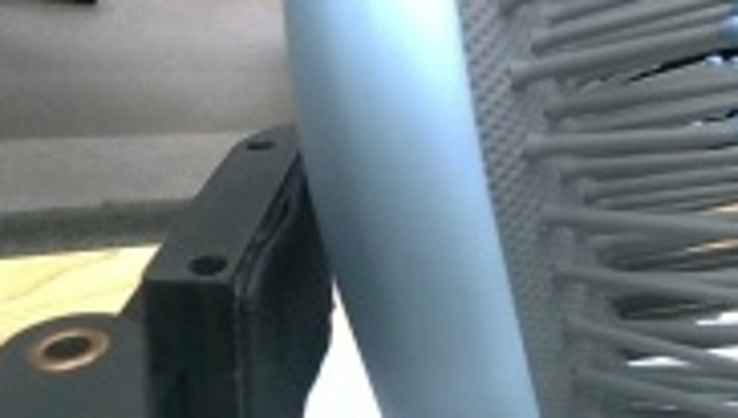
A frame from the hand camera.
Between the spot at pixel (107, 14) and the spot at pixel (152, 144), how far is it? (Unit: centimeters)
55.6 centimeters or so.

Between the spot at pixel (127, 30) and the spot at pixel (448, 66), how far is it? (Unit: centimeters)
198.6 centimeters or so.

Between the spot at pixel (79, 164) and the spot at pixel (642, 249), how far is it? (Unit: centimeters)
151.6 centimeters or so.

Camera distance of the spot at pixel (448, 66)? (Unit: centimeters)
About 6.3 centimeters.

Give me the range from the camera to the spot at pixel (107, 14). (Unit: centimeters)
Around 199.8 centimeters.

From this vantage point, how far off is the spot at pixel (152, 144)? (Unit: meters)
Depth: 1.590 meters.

